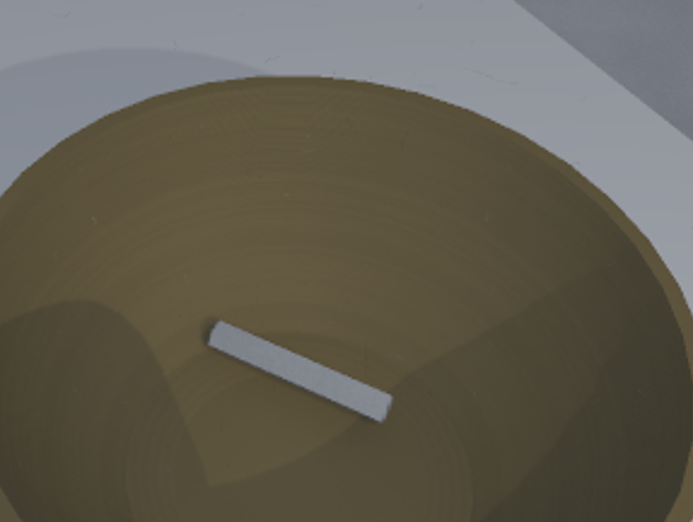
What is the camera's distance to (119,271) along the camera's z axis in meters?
0.226

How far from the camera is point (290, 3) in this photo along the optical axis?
0.326m

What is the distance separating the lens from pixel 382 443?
0.756 feet

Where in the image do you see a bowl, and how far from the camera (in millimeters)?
[293,484], 222 millimeters

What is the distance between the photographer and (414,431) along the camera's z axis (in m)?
0.233

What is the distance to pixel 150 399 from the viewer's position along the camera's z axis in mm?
228
